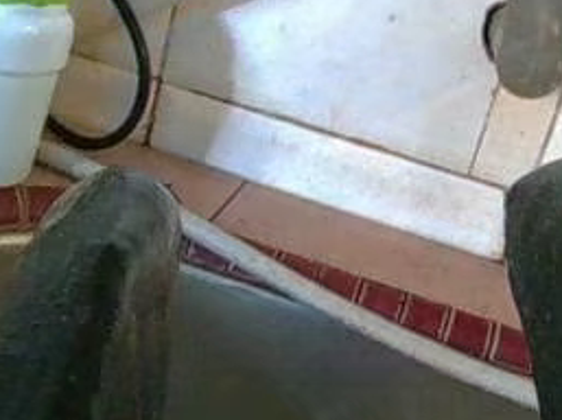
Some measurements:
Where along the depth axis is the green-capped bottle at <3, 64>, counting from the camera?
The camera is separated from the green-capped bottle at <3, 64> by 13 inches.
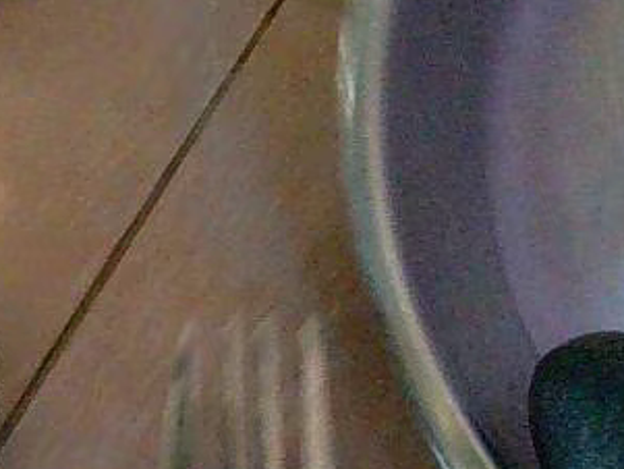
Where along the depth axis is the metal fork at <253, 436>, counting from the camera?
The camera is separated from the metal fork at <253, 436> by 4 inches.
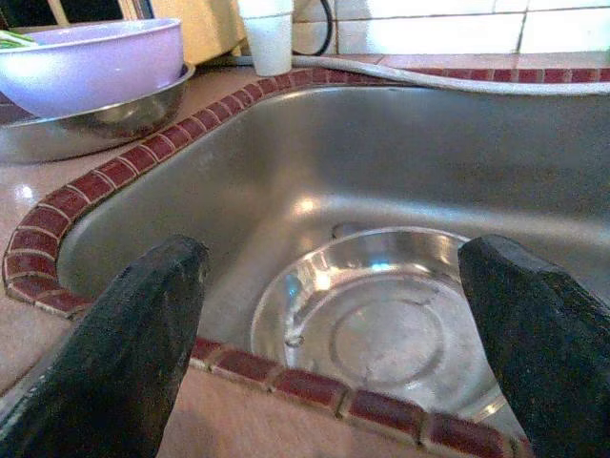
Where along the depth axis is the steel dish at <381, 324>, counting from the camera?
The camera is separated from the steel dish at <381, 324> by 10 inches.
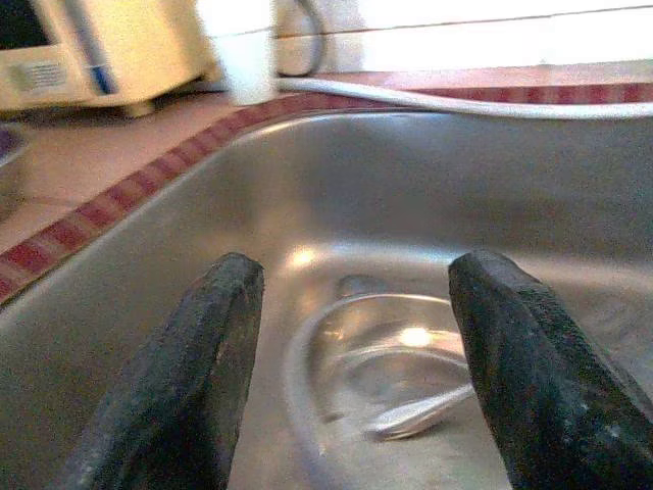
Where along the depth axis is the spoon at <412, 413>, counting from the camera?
The camera is separated from the spoon at <412, 413> by 10 inches.
